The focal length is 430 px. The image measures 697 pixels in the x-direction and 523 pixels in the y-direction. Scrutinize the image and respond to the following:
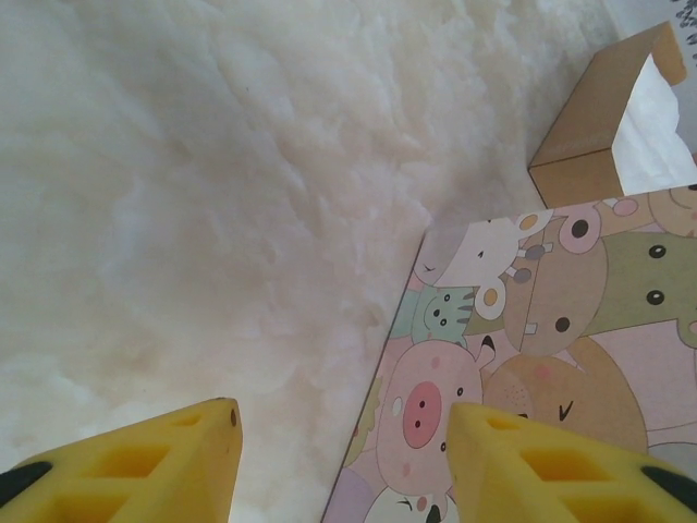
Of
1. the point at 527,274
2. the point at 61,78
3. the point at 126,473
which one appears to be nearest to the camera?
the point at 126,473

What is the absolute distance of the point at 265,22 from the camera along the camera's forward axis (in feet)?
0.653

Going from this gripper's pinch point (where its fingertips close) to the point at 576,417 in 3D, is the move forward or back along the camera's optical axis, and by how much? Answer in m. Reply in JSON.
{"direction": "forward", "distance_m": 0.047}

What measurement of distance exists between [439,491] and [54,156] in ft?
0.610

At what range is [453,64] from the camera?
28.2 centimetres

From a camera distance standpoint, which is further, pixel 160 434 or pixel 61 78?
pixel 61 78

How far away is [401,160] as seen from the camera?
24.6cm

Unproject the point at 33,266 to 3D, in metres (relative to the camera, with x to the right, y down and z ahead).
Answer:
(-0.102, 0.000, 0.140)

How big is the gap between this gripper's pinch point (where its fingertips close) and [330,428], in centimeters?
12.0

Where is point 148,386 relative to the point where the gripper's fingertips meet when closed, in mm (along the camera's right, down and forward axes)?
(-72, 11, 64)

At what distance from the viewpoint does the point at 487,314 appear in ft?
0.623

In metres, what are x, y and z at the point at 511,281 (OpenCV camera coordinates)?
(0.075, 0.007, 0.189)

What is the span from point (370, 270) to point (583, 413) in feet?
0.385

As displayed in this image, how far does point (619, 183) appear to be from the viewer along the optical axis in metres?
0.287

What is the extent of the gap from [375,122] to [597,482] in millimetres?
207

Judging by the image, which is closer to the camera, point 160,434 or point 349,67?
point 160,434

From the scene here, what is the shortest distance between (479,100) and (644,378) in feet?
0.728

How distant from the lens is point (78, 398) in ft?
0.476

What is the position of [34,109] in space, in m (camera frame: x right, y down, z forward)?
(-0.104, -0.053, 0.143)

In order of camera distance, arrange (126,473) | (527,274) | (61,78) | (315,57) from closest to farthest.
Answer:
(126,473) → (61,78) → (527,274) → (315,57)

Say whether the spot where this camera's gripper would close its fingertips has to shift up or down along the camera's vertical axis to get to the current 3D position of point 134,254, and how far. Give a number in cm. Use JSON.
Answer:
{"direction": "up", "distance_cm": 3.8}

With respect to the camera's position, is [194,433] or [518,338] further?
[518,338]

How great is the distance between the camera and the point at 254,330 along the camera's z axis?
0.185m

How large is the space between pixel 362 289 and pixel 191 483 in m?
0.162

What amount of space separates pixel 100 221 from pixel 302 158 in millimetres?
93

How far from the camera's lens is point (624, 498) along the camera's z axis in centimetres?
5.8

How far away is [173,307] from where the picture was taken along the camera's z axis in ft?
0.545
